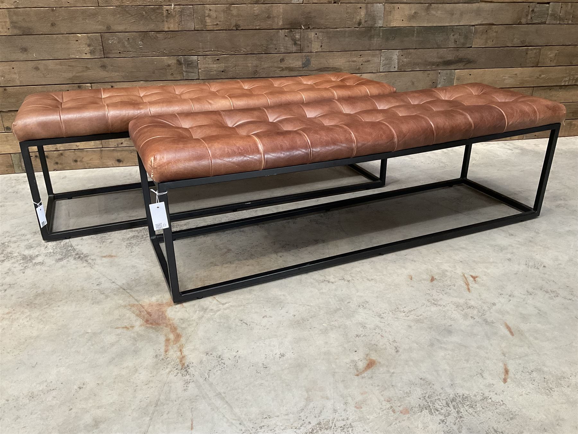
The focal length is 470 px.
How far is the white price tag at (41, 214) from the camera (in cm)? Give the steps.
Opposite edges: (39, 204), (44, 226)
Actual size ≈ 9.0 cm
Apparent size = sqrt((44 - 39)^2 + (226 - 204)^2) = 23 px
Depth = focal length * actual size / apparent size = 470 * 9.0 / 23 = 183.9 cm
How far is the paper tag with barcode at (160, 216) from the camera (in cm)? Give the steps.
Opposite edges: (156, 202), (162, 229)
Actual size ≈ 8.6 cm
Apparent size = sqrt((162 - 156)^2 + (229 - 202)^2) = 28 px
Depth = focal length * actual size / apparent size = 470 * 8.6 / 28 = 144.4 cm
